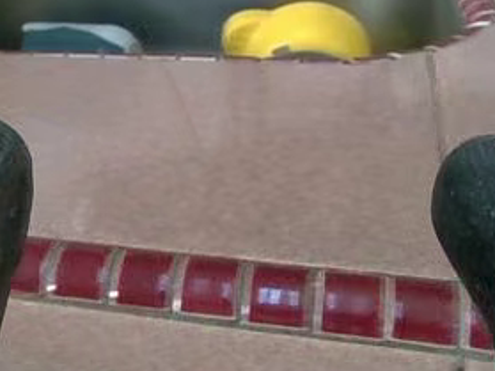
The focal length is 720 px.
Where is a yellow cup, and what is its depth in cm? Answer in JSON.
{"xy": [297, 27], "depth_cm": 54.0}
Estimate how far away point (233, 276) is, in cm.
20.2
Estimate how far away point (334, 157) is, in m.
0.25
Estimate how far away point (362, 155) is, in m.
0.25
